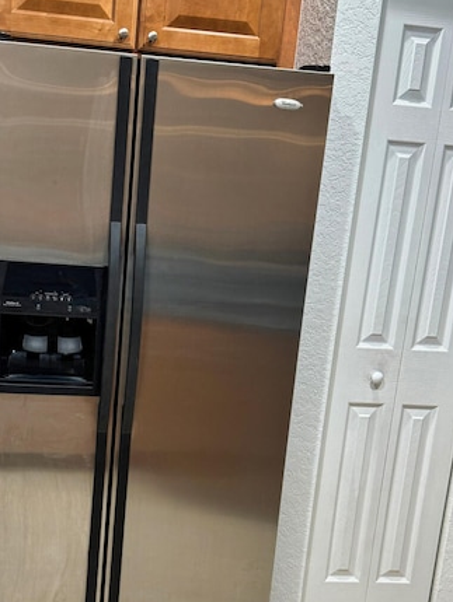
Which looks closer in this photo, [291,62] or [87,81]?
[87,81]

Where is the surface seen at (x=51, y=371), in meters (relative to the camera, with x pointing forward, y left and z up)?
(2.29, 0.49, -0.20)

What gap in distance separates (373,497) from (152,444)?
819 millimetres

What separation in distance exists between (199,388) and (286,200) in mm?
575

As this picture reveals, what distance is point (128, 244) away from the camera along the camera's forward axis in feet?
7.38

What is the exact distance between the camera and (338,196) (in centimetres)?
254

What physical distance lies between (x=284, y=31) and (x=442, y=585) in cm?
187

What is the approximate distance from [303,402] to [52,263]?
0.91 m

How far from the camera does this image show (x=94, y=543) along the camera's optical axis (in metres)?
2.35

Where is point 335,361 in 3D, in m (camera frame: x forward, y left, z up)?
(2.62, -0.34, -0.19)

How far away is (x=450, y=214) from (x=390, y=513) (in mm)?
974

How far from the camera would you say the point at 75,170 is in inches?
86.4

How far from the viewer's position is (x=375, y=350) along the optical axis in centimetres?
265

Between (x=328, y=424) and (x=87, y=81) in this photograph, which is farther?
(x=328, y=424)

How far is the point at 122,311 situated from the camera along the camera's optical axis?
2270 millimetres

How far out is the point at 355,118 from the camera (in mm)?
2515

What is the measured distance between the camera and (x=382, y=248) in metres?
2.61

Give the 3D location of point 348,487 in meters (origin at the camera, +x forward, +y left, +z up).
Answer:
(2.69, -0.40, -0.61)

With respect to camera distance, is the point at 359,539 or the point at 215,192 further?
the point at 359,539

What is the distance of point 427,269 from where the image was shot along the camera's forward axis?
8.71 ft

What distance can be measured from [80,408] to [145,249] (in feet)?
1.58
